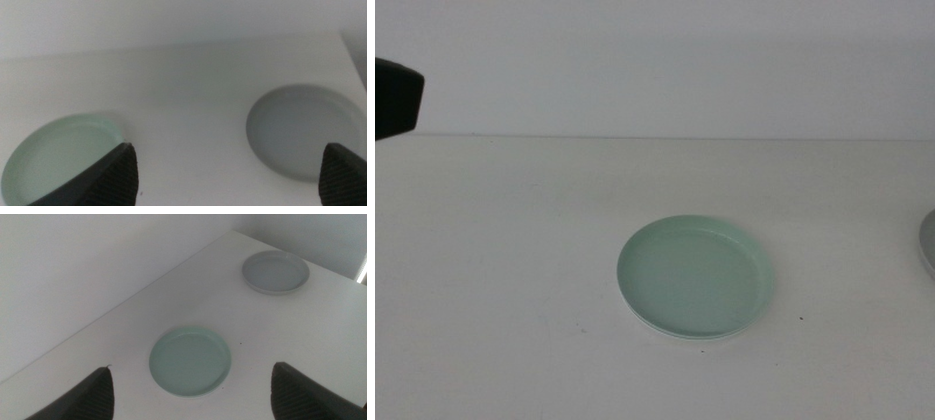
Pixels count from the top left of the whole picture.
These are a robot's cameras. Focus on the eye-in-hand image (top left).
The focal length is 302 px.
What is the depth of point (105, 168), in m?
0.093
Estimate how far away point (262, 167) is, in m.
0.453
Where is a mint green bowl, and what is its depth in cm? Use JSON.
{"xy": [61, 156], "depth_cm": 49.8}
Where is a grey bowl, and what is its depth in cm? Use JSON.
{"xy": [309, 131], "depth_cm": 47.8}
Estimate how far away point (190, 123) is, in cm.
52.4
